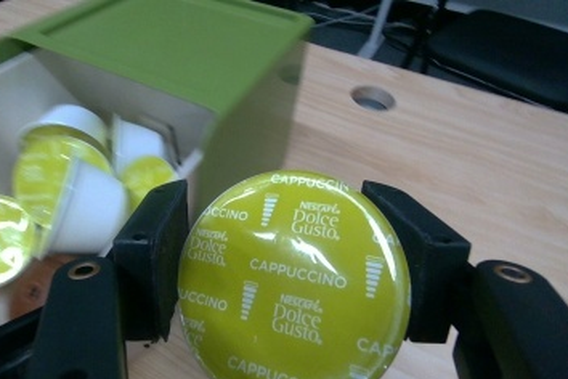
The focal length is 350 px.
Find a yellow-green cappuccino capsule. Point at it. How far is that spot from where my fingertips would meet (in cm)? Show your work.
Where the fingertips would meet: at (266, 212), depth ≈ 11.2 cm
Yellow-green cappuccino capsule: at (292, 281), depth ≈ 7.2 cm
Ahead = object depth − fingertip depth = 7.2 − 11.2 = -4.0 cm
Right of the fingertips ≈ 0.2 cm
Down from the fingertips ≈ 1.2 cm
Straight-line distance = √(ahead² + right² + down²) = √((-4.0)² + 0.2² + 1.2²) = 4.2 cm
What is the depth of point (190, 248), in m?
0.082
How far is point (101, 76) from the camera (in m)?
0.213
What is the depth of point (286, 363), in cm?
7.0
